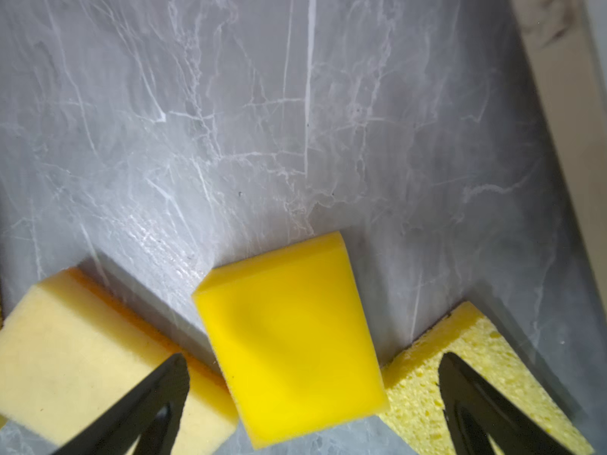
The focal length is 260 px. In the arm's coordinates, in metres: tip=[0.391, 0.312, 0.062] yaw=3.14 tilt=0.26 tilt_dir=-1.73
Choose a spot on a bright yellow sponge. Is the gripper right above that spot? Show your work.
Bright yellow sponge: at (292, 338)
Where the gripper would land: (312, 324)
Offset right in the picture ~ -0.010 m
Offset up in the picture ~ -0.006 m
Picture right, in the arm's axes = (cos(yaw), sin(yaw)) = (cos(3.14), sin(3.14)) = (-1.000, 0.002)
Picture up, in the arm's axes = (-sin(yaw), cos(yaw)) = (-0.002, -1.000)
Move = offset right * picture right + offset up * picture up = -0.010 * (-1.000, 0.002) + (-0.006) * (-0.002, -1.000) = (0.010, 0.006) m
New position = tip + move = (0.391, 0.312) + (0.010, 0.006) = (0.401, 0.318) m
Length of the move = sqrt(0.010**2 + 0.006**2) = 0.012 m
Lined up (within 0.02 m)? 0.012 < 0.02, so yes
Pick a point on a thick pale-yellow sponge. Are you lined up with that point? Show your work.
Thick pale-yellow sponge: at (76, 346)
Where the gripper would land: (312, 324)
Offset right in the picture ~ -0.112 m
Offset up in the picture ~ -0.010 m
Picture right, in the arm's axes = (cos(yaw), sin(yaw)) = (cos(3.14), sin(3.14)) = (-1.000, 0.002)
Picture up, in the arm's axes = (-sin(yaw), cos(yaw)) = (-0.002, -1.000)
Move = offset right * picture right + offset up * picture up = -0.112 * (-1.000, 0.002) + (-0.010) * (-0.002, -1.000) = (0.112, 0.010) m
New position = tip + move = (0.391, 0.312) + (0.112, 0.010) = (0.503, 0.322) m
Length of the move = sqrt(0.112**2 + 0.010**2) = 0.112 m
Lined up (within 0.02 m)? 0.112 >= 0.02, so no
